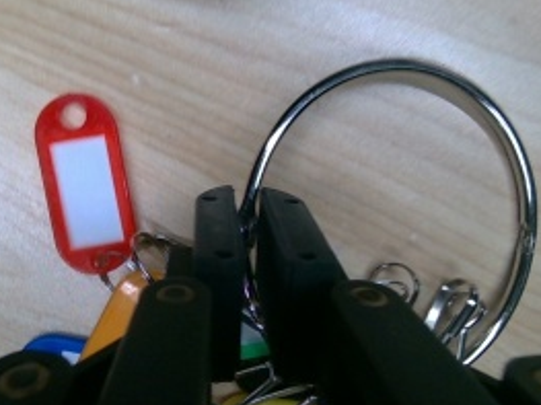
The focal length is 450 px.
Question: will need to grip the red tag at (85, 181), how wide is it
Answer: ~21 mm

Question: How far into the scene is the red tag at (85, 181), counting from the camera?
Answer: ~118 mm

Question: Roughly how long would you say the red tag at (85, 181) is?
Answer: ~48 mm

